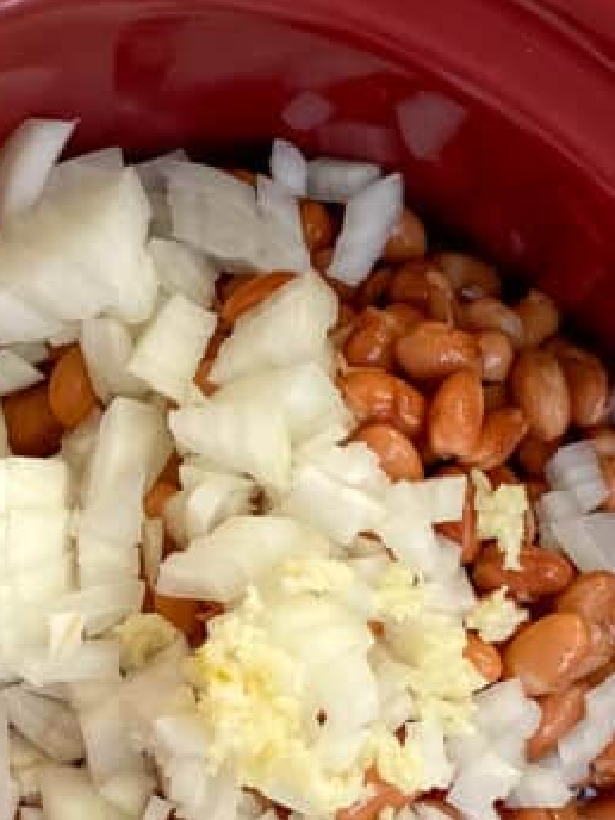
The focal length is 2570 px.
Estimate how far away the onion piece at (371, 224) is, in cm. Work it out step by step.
Edges: (389, 174), (345, 286)
True size ≈ 2.1 cm
Apparent size = √((389 − 345)² + (286 − 174)²) = 120 px
Distance from the camera = focal length × true size ÷ apparent size = 2570 × 2.1 ÷ 120 = 45.0 cm
